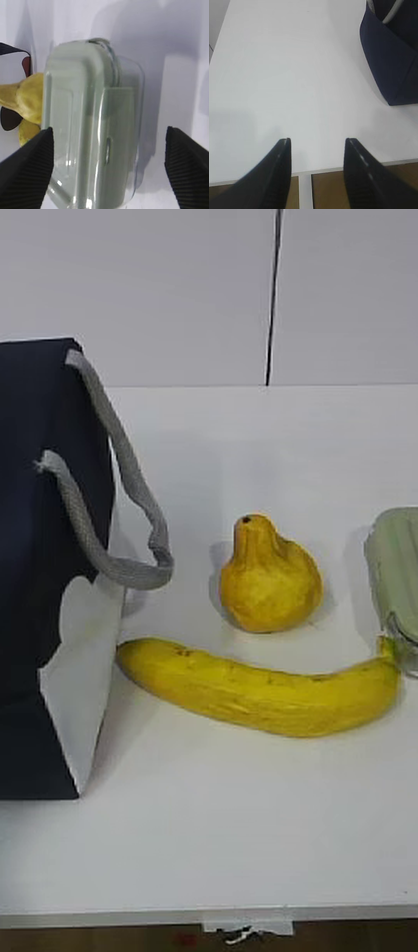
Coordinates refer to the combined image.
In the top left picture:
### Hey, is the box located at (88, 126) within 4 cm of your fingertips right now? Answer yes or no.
yes

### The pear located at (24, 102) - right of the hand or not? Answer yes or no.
no

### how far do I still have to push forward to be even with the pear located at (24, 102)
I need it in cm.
13.7 cm

